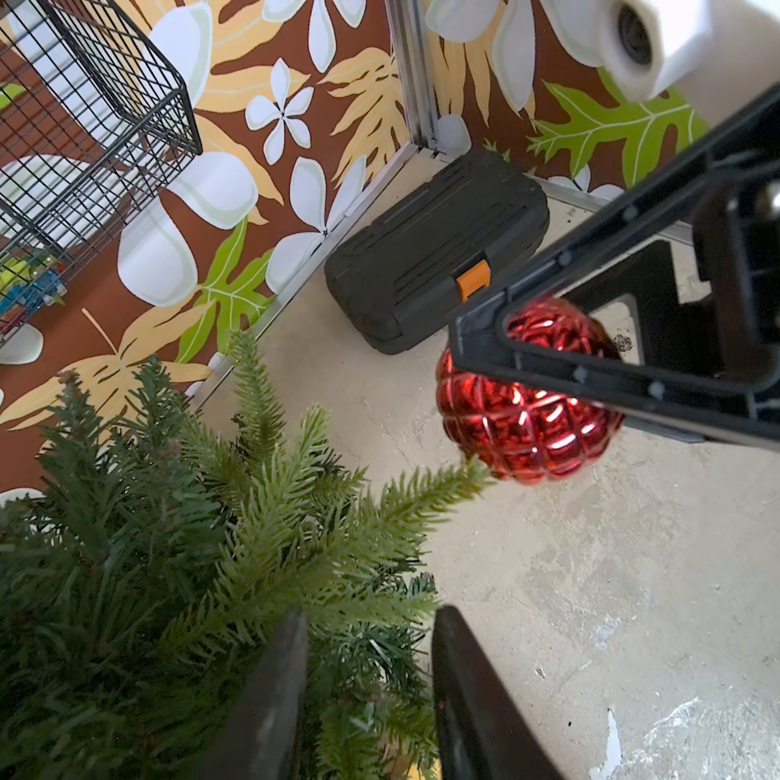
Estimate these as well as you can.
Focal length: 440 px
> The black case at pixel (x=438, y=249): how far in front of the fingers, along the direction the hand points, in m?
0.428 m
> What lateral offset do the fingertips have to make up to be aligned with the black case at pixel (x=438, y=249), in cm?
right: 7.7 cm
